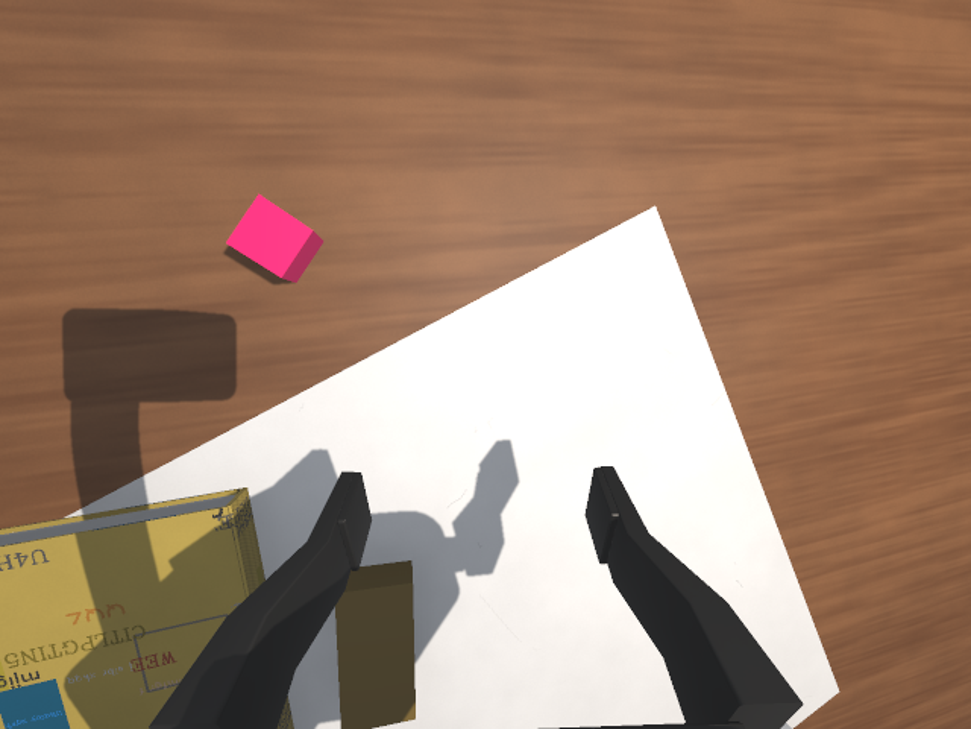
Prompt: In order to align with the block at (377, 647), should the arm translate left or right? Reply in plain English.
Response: Left, judging by the image.

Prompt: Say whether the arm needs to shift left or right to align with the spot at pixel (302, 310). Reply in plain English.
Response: Going by the photo, left.

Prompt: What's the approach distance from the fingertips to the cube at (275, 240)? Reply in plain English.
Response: 5.1 cm more.

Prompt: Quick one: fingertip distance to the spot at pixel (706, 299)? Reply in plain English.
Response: I estimate 15.9 cm.

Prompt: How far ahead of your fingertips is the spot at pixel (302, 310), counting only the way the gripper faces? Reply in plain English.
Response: Something like 6.1 cm.

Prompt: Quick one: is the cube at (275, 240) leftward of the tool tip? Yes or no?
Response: yes

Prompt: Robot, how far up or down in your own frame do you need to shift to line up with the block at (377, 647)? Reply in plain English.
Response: Should be 8.7 cm down.

